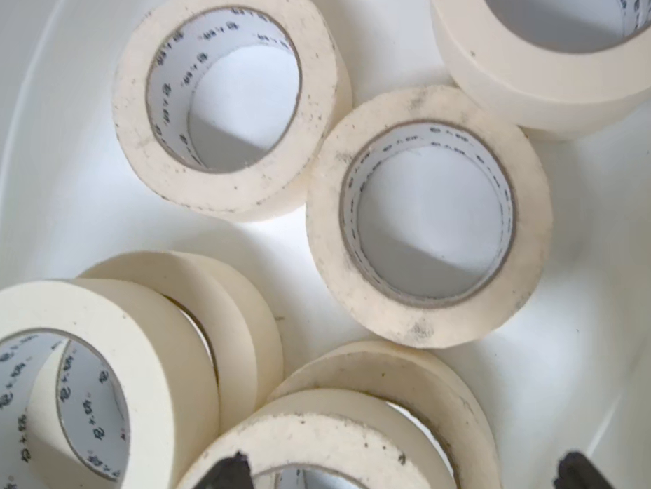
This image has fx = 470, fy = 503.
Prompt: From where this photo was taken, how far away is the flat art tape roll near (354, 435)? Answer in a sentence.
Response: It's 17.5 cm away.

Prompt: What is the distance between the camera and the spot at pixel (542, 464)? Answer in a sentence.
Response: I'd estimate 21.8 cm.

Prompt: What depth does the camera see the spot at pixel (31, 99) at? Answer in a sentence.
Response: That's 26.0 cm.

